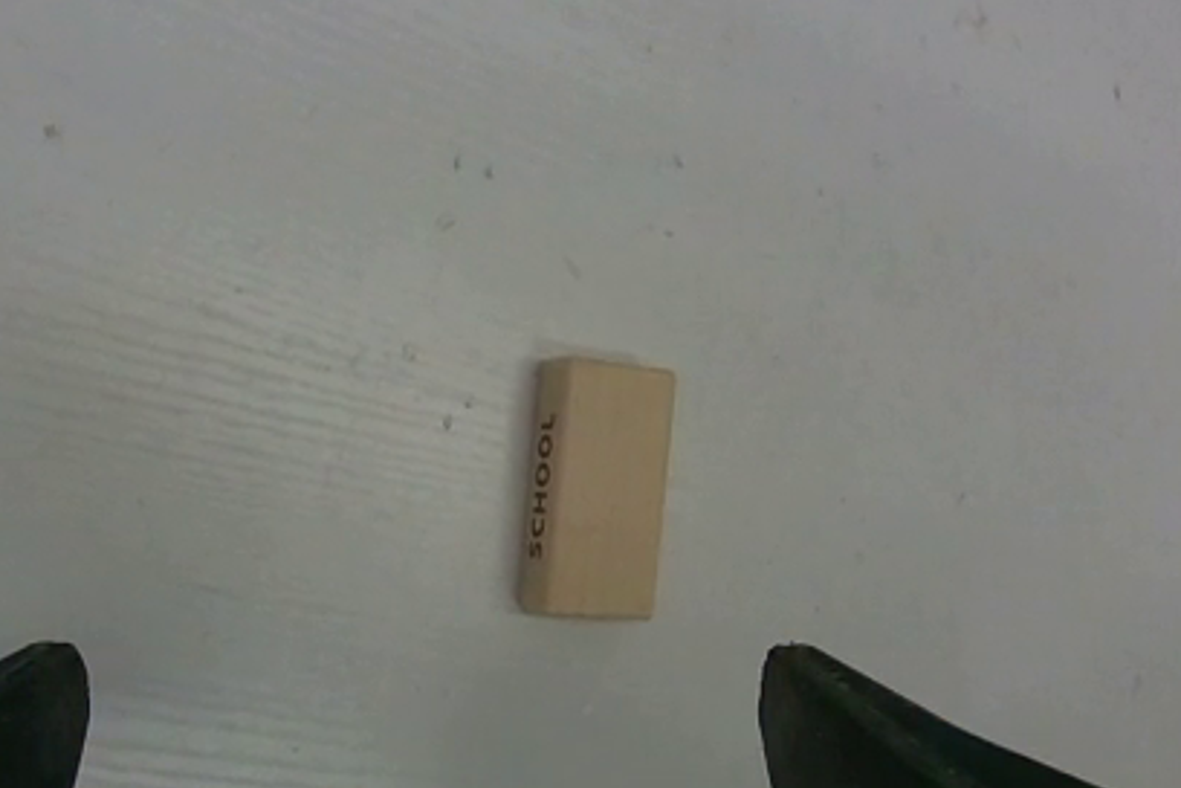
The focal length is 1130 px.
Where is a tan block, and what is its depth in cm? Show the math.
Position in the image: (594, 485)
Endpoints: (585, 619), (608, 359)
Apparent size = √((608 − 585)² + (619 − 359)²) = 261 px
Actual size ≈ 6.0 cm
Distance from the camera = focal length × actual size / apparent size = 1130 × 6.0 / 261 = 26.0 cm
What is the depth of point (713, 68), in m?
0.28
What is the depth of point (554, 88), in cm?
26.4
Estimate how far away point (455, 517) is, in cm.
26.0
